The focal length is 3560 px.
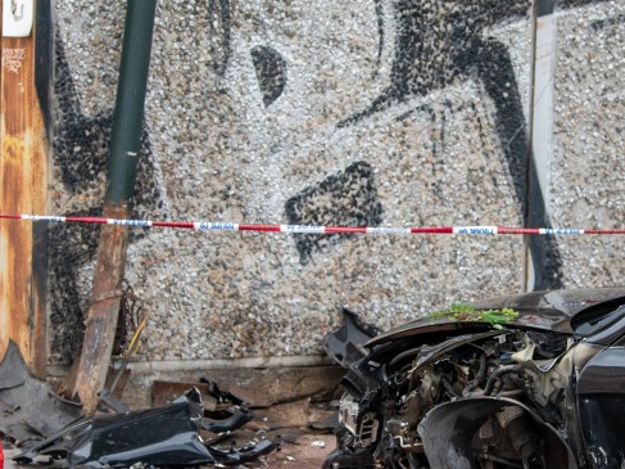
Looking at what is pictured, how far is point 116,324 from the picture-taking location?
20.6 meters

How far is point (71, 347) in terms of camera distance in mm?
20667

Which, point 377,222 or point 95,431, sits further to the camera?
point 377,222

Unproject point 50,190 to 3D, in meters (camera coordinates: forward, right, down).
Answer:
(20.34, -1.48, -0.25)

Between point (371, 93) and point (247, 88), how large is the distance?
3.23ft

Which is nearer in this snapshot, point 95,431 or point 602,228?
point 95,431

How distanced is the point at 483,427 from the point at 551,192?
652cm

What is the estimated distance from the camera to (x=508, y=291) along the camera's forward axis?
902 inches

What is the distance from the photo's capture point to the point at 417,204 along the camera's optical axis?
22.2 m

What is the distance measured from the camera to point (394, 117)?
72.3ft

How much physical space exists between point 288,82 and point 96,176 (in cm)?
146

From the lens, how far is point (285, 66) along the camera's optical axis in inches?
842

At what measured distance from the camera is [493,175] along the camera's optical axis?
22.6 metres

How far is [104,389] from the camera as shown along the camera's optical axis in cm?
2036

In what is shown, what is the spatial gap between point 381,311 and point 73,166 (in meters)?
2.69

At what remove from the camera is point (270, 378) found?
71.3 ft

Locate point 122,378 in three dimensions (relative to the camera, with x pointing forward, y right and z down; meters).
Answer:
(20.79, -1.10, 0.84)

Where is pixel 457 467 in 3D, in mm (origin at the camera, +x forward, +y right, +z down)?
(16461, 670, 1074)

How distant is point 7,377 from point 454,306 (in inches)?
132

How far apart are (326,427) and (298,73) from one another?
6.98 ft

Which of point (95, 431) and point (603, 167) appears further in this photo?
point (603, 167)
